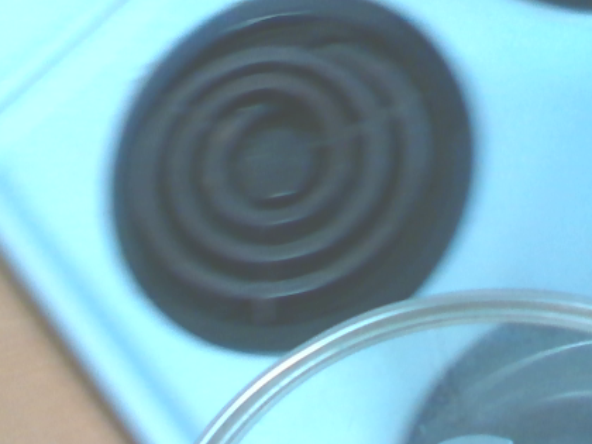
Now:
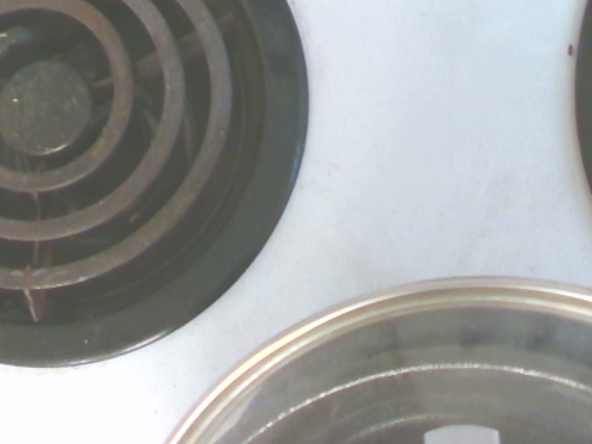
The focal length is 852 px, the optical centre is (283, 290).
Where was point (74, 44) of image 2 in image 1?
[296, 115]
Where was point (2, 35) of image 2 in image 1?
[242, 109]
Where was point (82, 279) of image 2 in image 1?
[304, 290]
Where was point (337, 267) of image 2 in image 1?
[502, 284]
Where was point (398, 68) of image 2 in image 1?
[549, 133]
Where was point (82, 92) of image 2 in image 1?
[303, 150]
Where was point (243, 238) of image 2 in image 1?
[427, 261]
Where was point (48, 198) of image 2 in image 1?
[277, 229]
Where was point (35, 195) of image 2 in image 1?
[267, 227]
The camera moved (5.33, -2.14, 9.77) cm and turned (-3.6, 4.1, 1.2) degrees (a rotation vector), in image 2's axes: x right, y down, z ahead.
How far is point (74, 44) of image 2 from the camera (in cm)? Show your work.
Match in image 1: (296, 115)
Lens distortion: small
With the camera's turn undone = (296, 115) rotated by (3.6, -4.1, -1.2) degrees = (230, 58)
Parallax in x = 230 - 74 = 156 px
Pixels from centre = 230 - 283 = -53 px
Depth = (focal length * move right - pixels from centre * move ahead) / parallax = (852 * 5.33 - (-53) * 9.77) / 156 = (4541.16 - (-517.81)) / 156 = 5058.97 / 156 = 32.4 cm
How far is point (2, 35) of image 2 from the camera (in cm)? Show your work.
Match in image 1: (242, 109)
Lens distortion: small
With the camera's turn undone = (242, 109) rotated by (3.6, -4.1, -1.2) degrees = (175, 52)
Parallax in x = 175 - 2 = 173 px
Pixels from centre = 175 - 283 = -108 px
Depth = (focal length * move right - pixels from centre * move ahead) / parallax = (852 * 5.33 - (-108) * 9.77) / 173 = (4541.16 - (-1055.16)) / 173 = 5596.32 / 173 = 32.3 cm
